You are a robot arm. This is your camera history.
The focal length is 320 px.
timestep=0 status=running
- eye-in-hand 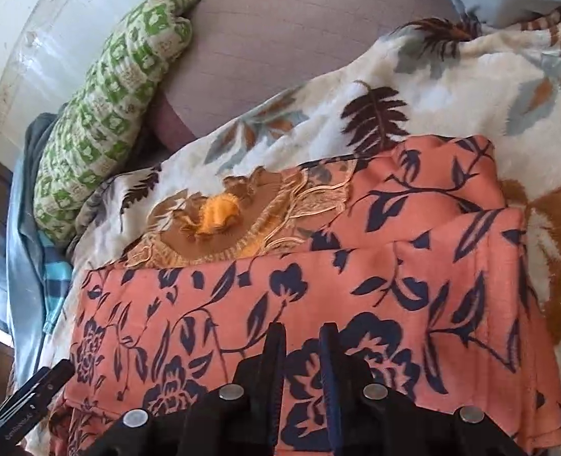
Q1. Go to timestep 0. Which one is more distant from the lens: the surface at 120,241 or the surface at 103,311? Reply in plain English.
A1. My answer is the surface at 120,241.

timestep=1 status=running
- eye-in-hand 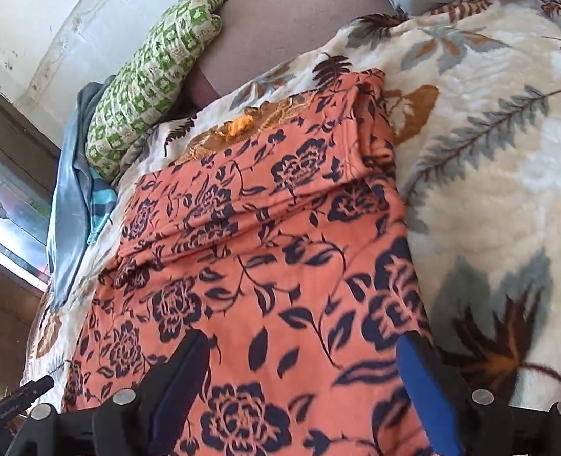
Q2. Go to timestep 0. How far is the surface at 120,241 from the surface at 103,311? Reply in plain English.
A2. Estimated: 133 mm.

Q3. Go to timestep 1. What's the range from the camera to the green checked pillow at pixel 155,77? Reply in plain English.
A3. Maybe 615 mm.

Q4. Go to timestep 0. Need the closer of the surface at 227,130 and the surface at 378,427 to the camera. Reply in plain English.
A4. The closer one is the surface at 378,427.

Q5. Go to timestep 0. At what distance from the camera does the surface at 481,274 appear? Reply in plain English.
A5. Approximately 102 mm.

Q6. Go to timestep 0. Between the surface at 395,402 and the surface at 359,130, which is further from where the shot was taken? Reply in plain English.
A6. The surface at 359,130 is more distant.

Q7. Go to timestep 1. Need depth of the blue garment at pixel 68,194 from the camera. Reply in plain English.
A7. Close to 707 mm.

